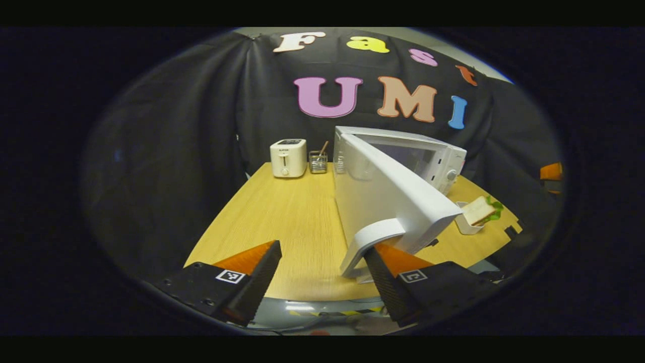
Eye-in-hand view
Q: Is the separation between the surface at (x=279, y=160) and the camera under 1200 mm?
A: Yes
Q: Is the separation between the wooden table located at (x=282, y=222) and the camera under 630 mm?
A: Yes
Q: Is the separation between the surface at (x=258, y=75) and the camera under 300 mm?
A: No
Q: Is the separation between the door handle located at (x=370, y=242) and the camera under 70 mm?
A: No
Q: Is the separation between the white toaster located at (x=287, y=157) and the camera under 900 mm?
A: Yes
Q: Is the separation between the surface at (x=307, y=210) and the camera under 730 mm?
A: Yes
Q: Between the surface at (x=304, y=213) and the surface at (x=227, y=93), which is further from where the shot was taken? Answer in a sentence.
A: The farther one is the surface at (x=227, y=93).
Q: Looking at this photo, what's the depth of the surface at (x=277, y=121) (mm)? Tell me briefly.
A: Somewhere near 712 mm.
